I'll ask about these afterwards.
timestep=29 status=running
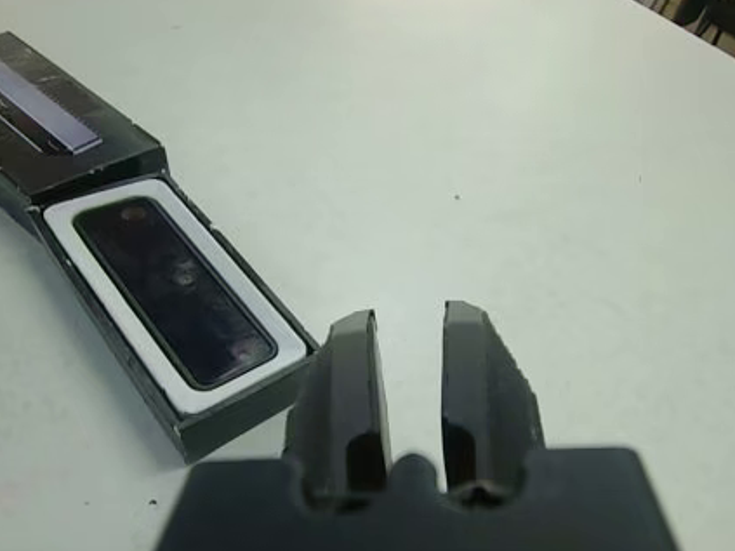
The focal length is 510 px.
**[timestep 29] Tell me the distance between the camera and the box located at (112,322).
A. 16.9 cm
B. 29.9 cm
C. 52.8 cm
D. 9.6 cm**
A. 16.9 cm

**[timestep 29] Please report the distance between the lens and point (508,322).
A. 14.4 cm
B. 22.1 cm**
B. 22.1 cm

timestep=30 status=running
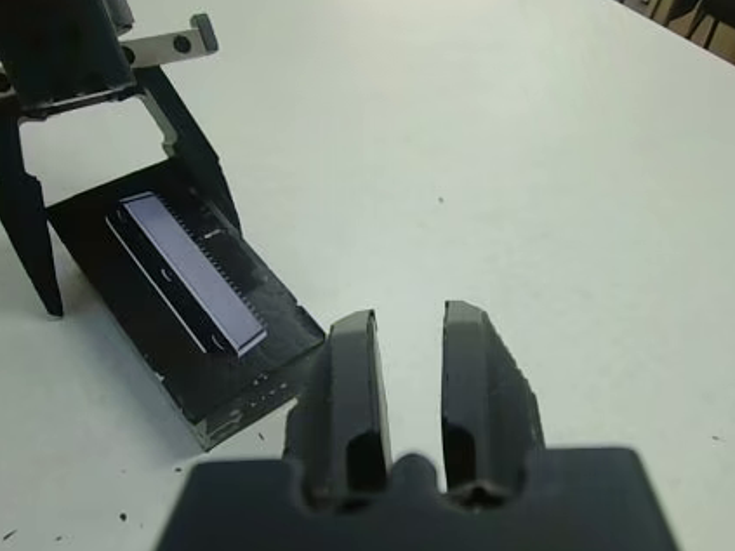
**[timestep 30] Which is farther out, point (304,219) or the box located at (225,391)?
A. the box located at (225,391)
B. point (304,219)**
B. point (304,219)

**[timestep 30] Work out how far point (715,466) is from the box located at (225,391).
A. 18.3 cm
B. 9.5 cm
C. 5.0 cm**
A. 18.3 cm

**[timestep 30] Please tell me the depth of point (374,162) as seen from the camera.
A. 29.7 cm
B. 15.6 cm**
A. 29.7 cm

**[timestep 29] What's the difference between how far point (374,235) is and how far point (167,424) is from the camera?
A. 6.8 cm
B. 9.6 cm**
B. 9.6 cm

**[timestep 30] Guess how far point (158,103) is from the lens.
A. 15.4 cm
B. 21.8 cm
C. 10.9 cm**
B. 21.8 cm

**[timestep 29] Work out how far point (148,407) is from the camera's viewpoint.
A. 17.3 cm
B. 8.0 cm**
A. 17.3 cm

